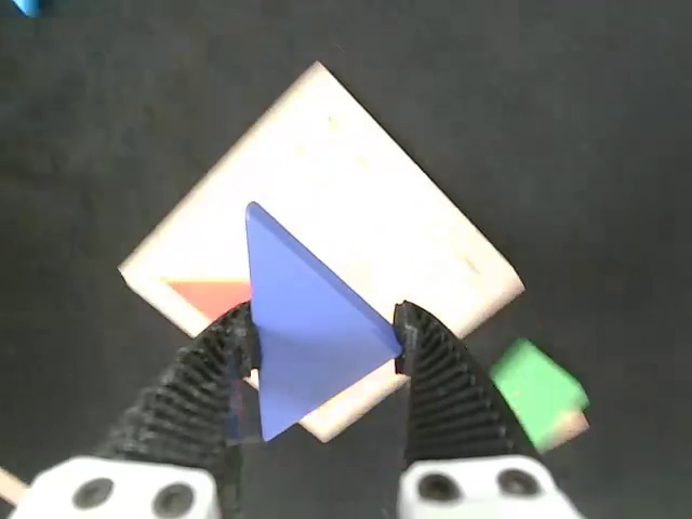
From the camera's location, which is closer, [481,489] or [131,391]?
[481,489]

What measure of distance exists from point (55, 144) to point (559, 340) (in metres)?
0.234

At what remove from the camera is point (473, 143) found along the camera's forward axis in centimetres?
20.0

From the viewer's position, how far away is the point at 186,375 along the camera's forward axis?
98 millimetres

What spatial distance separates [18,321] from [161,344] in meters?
0.062

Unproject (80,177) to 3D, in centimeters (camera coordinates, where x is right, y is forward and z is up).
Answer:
(-10.4, 19.8, 3.0)

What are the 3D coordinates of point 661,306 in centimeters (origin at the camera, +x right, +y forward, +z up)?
(14.9, 22.9, -2.5)

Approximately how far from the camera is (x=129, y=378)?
9.03 inches

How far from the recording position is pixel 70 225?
20.4cm

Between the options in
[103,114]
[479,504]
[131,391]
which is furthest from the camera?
[131,391]

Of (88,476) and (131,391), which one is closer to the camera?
(88,476)

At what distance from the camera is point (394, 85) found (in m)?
0.191

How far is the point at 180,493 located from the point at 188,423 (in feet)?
0.048

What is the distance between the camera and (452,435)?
86 mm

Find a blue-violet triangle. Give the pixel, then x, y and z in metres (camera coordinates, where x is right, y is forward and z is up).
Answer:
[304,325], at (-0.008, 0.117, -0.018)

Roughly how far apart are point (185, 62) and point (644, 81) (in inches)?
7.05

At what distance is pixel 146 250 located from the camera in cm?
20.6

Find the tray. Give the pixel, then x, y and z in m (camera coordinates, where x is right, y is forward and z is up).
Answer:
[357,195], at (0.007, 0.203, 0.023)

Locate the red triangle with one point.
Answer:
[211, 295]

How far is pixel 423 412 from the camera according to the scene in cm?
9.2
